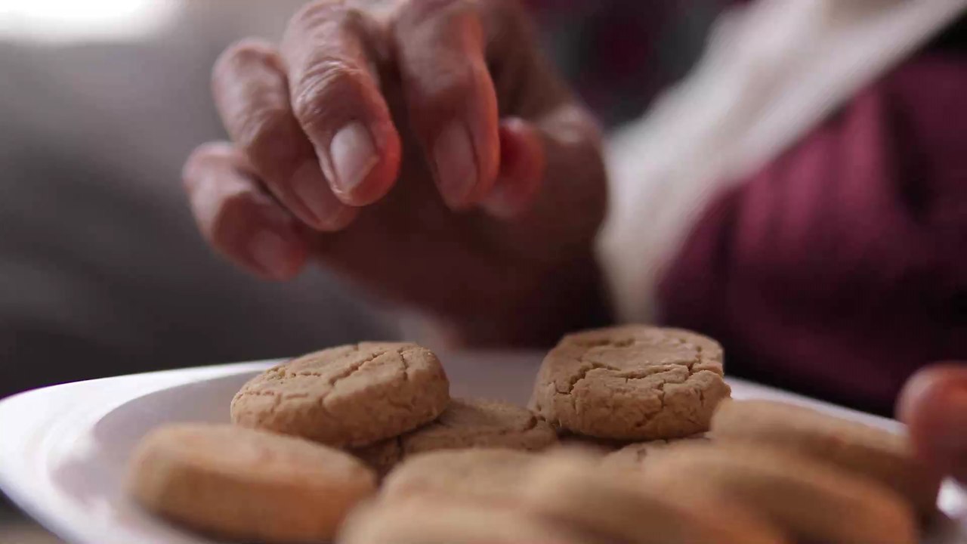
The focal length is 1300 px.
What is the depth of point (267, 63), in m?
0.378
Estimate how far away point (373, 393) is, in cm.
29.4
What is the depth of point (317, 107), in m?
0.339
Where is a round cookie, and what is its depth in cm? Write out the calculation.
Pixel: (247, 482)
Endpoints: (131, 468), (370, 494)
Span in the image = sqrt((370 - 131)**2 + (494 - 468)**2) = 240 px
True span ~ 4.8 cm
Distance from the camera = focal length * true span / span in the image = 1300 * 4.8 / 240 = 26.0 cm
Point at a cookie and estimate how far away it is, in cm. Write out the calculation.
Pixel: (789, 492)
Endpoints: (652, 455), (915, 525)
Span in the image = sqrt((915 - 652)**2 + (525 - 455)**2) = 272 px
True span ~ 5.2 cm
Distance from the camera = focal length * true span / span in the image = 1300 * 5.2 / 272 = 24.9 cm
